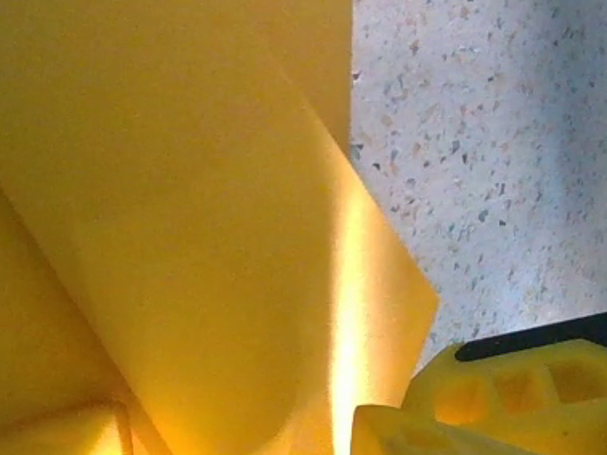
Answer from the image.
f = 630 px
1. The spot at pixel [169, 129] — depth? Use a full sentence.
The range from the camera to the spot at pixel [169, 129] is 7.0 cm.
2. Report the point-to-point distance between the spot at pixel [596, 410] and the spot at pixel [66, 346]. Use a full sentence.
The direct distance between the spot at pixel [596, 410] and the spot at pixel [66, 346] works out to 9.7 cm.
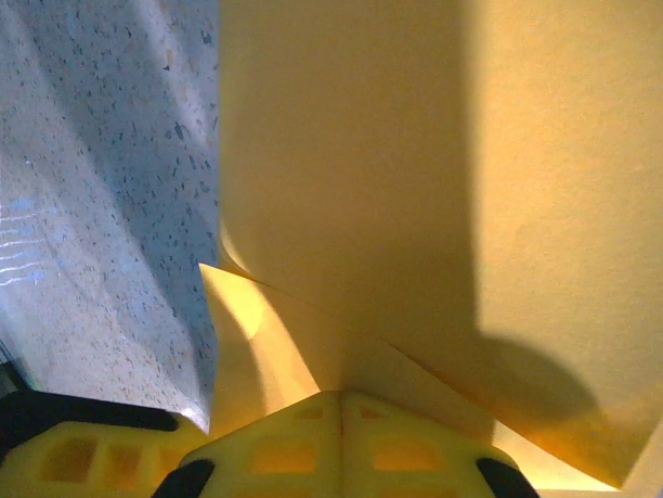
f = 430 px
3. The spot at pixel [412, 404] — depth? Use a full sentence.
The range from the camera to the spot at pixel [412, 404] is 7.9 cm.
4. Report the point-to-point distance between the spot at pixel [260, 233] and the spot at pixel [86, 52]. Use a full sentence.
The direct distance between the spot at pixel [260, 233] and the spot at pixel [86, 52] works out to 10.0 cm.
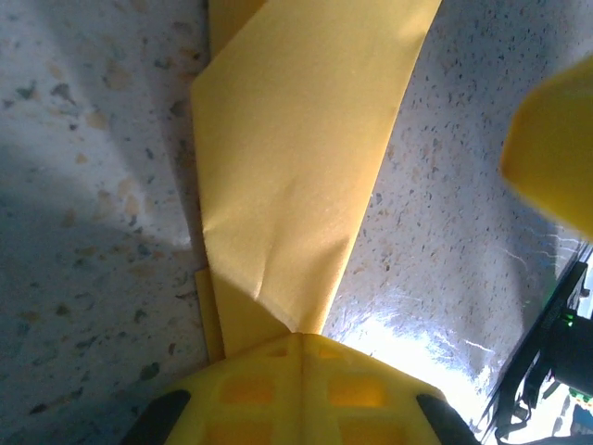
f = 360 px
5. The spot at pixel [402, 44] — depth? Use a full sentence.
The range from the camera to the spot at pixel [402, 44] is 9.2 cm.
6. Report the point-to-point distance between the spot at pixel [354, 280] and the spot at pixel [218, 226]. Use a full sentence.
The direct distance between the spot at pixel [354, 280] and the spot at pixel [218, 226] works out to 5.2 cm.
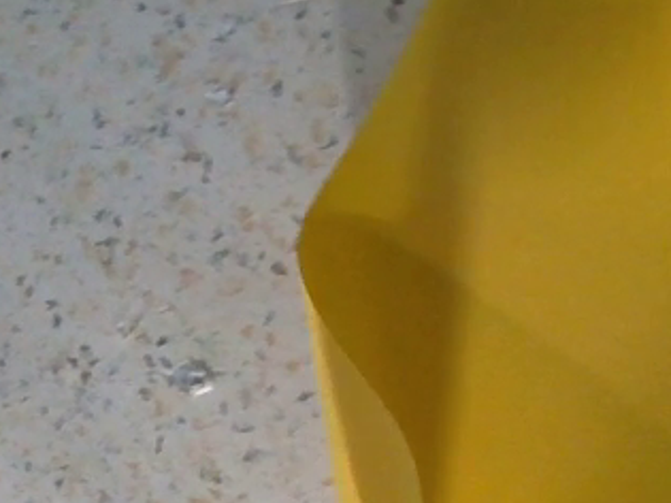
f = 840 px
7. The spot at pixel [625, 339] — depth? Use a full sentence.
The range from the camera to the spot at pixel [625, 339] is 9.6 cm.
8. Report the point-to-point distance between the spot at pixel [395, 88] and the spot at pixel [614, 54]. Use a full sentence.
The direct distance between the spot at pixel [395, 88] and the spot at pixel [614, 54] works out to 3.3 cm.
